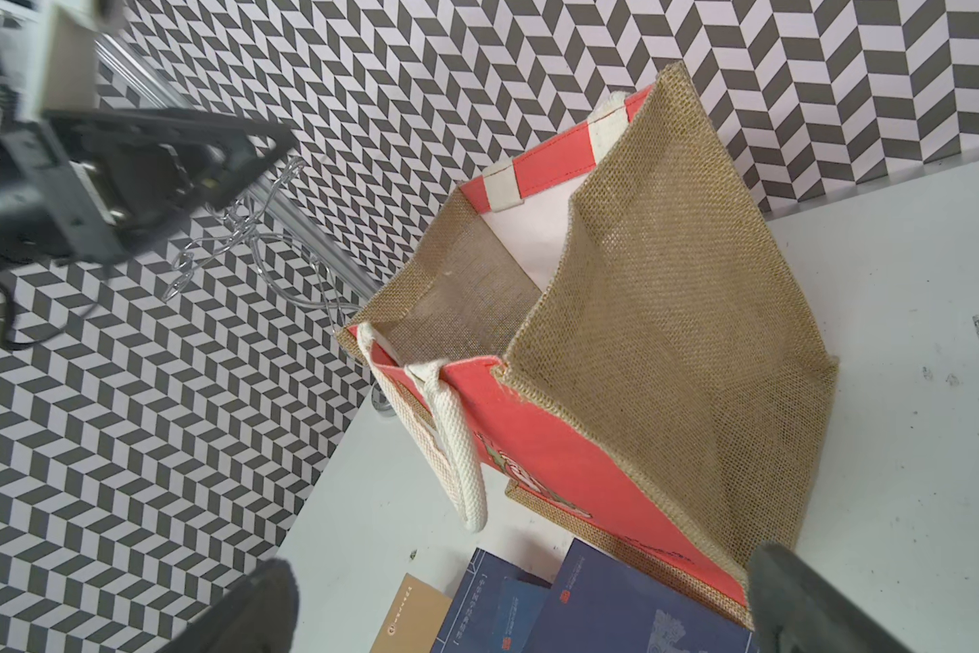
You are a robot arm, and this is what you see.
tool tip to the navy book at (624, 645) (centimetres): 24.5
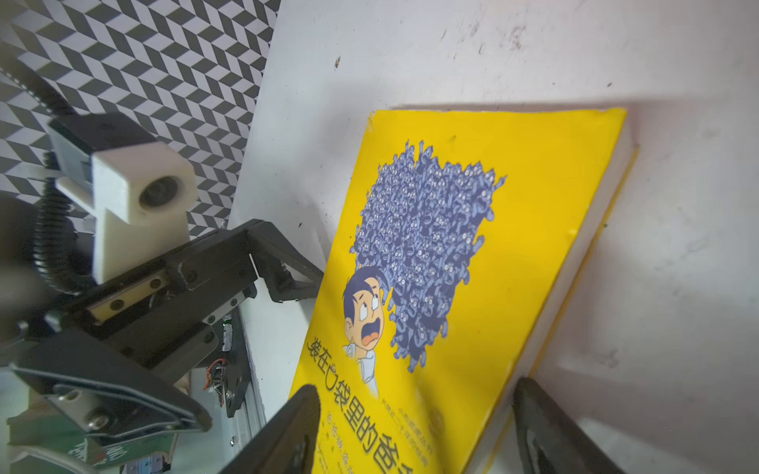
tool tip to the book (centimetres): 7.5
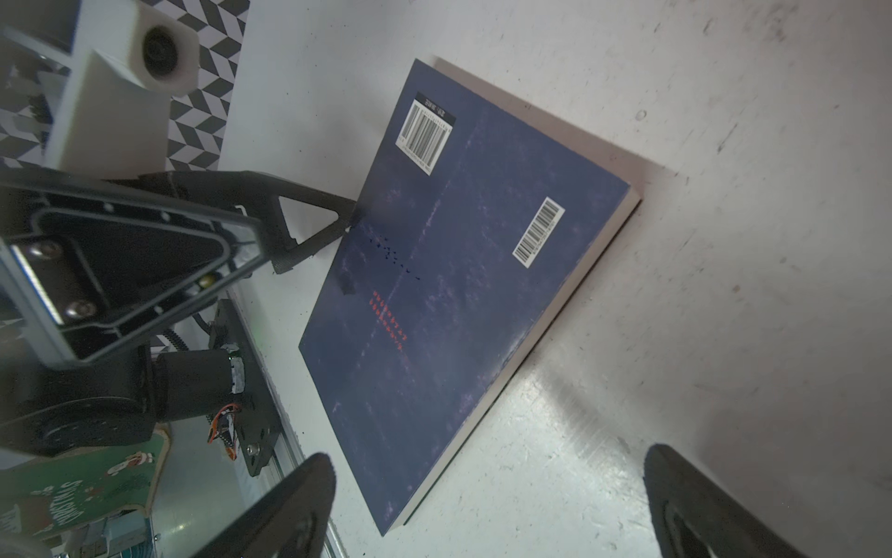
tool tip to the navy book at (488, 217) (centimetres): 9.5
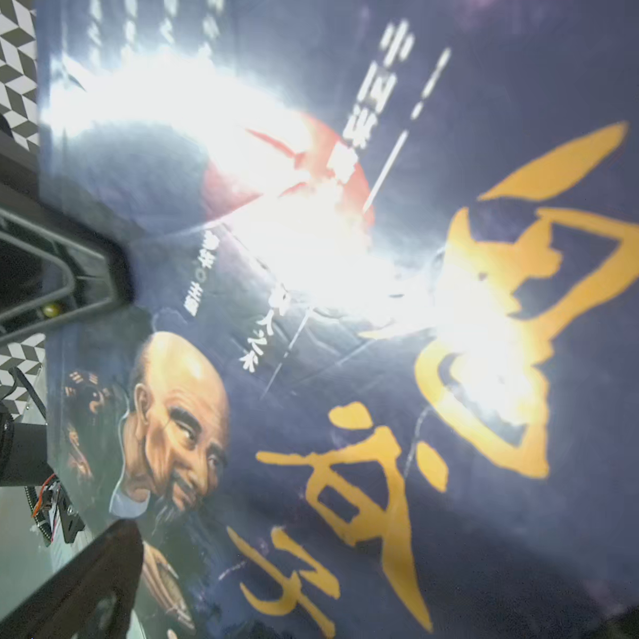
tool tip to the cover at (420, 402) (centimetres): 5.8
